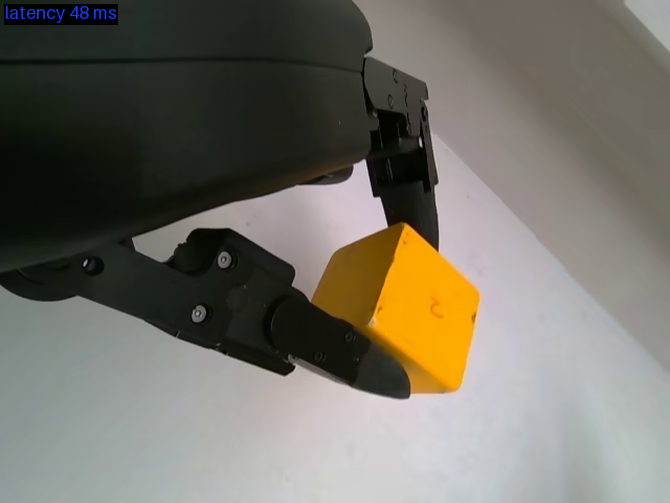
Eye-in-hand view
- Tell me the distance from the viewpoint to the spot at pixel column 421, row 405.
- Its depth is about 245 millimetres.
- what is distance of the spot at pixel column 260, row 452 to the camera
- That's 173 millimetres.
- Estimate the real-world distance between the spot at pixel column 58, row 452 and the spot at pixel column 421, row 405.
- About 183 millimetres.
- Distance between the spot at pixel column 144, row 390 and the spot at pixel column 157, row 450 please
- My estimate is 22 millimetres.
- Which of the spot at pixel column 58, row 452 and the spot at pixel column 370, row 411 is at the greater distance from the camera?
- The spot at pixel column 370, row 411 is further.
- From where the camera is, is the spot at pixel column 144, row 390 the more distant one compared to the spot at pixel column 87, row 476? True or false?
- true
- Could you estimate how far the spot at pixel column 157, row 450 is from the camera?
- It's 150 millimetres away.
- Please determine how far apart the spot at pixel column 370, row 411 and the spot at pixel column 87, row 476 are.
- Roughly 132 millimetres.
